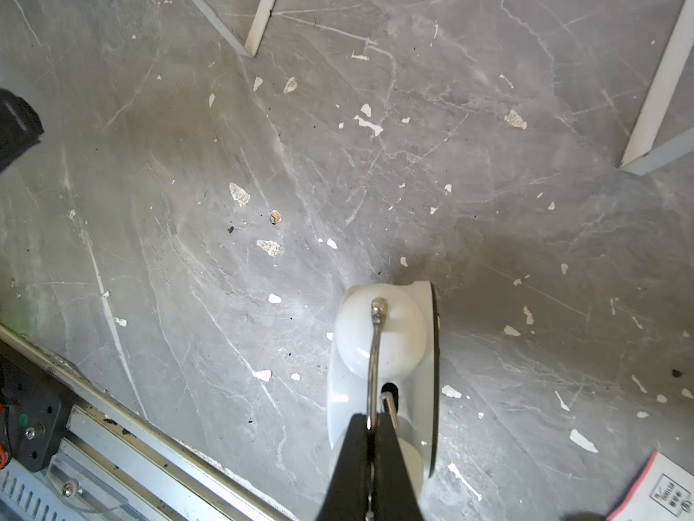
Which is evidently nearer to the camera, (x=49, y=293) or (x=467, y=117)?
(x=467, y=117)

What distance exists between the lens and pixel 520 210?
183mm

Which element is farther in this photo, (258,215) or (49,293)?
(49,293)

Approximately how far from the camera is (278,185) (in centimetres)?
23.2

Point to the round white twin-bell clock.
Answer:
(382, 333)

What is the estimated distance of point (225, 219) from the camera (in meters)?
0.243

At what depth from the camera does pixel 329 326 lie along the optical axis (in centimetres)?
21.4

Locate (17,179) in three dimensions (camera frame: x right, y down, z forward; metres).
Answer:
(-0.323, -0.073, 0.309)

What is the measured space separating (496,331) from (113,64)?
389 millimetres

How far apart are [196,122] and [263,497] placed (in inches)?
11.14

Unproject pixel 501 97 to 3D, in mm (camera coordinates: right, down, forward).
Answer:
(104, -102, 191)

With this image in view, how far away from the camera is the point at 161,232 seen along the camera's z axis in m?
0.259

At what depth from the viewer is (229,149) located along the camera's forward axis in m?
0.246

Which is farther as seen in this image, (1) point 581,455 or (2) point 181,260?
(2) point 181,260

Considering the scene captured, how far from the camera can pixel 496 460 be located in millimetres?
179

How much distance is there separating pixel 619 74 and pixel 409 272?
0.570ft

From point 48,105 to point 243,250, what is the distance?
25.6cm

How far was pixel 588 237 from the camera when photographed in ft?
0.565
